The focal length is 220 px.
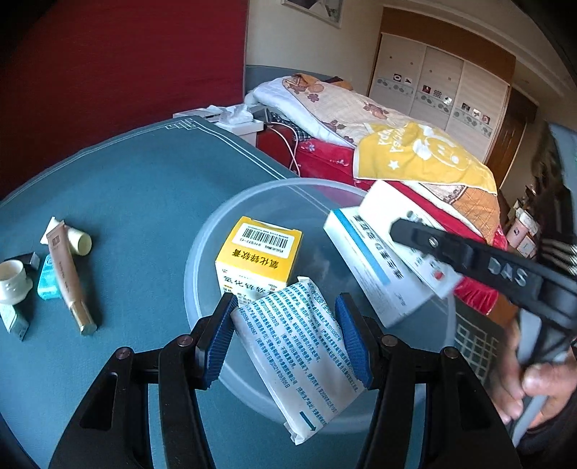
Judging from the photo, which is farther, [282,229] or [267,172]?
[267,172]

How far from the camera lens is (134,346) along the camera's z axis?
0.12 meters

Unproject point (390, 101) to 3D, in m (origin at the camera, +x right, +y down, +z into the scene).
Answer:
(1.841, -2.412, 2.947)

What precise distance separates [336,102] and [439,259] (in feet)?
4.93

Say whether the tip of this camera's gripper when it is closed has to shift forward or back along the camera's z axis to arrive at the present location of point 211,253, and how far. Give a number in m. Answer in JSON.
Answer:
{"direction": "forward", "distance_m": 0.028}

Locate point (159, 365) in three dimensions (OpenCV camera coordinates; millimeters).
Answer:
(-42, 42, 58)

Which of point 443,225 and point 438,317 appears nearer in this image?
point 438,317

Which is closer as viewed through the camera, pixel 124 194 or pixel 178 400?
pixel 178 400

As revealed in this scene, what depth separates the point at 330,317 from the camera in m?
0.11

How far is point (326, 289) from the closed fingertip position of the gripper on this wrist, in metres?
0.06

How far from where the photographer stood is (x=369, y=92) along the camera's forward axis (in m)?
3.10

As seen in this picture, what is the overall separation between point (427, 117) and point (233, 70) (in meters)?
3.22

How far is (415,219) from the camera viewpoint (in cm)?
14.2

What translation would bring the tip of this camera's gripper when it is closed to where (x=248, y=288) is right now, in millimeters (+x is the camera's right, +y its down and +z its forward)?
(-21, -6, 2)

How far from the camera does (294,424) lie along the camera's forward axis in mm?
72

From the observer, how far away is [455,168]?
3.024 feet

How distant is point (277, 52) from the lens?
148.7cm

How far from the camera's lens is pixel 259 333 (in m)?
0.10

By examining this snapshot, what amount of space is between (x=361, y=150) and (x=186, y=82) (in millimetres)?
1107

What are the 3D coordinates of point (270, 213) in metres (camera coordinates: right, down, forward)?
(-0.013, -0.028, 0.217)

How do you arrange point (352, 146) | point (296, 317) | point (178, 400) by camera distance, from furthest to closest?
point (352, 146) > point (296, 317) > point (178, 400)

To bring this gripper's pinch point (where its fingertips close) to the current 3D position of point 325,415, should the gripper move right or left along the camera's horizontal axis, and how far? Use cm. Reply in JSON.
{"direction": "right", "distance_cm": 1.9}

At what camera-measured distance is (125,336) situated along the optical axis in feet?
0.41

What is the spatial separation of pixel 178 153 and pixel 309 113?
3.909ft

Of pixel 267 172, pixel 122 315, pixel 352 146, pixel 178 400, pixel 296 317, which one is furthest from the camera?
pixel 352 146

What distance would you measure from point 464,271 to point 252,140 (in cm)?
96.8

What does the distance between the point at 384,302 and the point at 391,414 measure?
0.12 m
